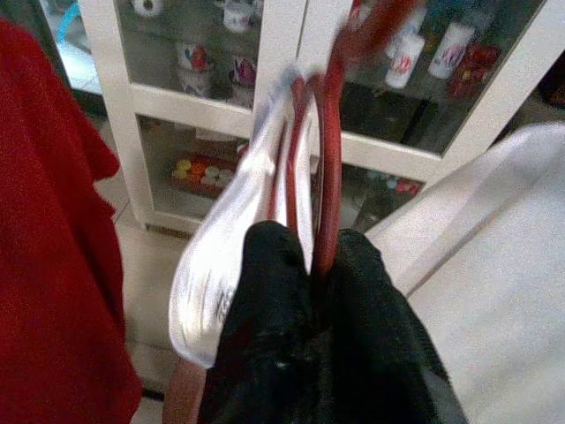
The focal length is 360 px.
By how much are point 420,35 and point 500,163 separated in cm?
48.8

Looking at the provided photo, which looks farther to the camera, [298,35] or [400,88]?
[400,88]

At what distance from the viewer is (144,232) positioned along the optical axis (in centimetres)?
97.3

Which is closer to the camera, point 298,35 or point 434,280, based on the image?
point 434,280

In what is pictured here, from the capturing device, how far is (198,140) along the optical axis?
804mm

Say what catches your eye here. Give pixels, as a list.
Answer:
- red hanger (331,159)

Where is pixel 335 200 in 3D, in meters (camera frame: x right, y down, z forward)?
(0.012, -0.002, 0.082)

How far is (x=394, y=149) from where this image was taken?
68.8 cm

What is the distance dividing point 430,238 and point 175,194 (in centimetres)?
82.0

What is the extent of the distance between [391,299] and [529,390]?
21.5 centimetres

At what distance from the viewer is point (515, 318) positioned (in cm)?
20.4

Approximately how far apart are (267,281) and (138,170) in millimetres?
840

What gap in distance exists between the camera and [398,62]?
60.6 cm

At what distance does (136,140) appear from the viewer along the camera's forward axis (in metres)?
0.763

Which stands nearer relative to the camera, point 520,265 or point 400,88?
point 520,265

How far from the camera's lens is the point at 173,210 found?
93.1 centimetres

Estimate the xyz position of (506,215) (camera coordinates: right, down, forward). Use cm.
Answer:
(12.2, 0.5, 19.3)

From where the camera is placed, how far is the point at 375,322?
0.061 m
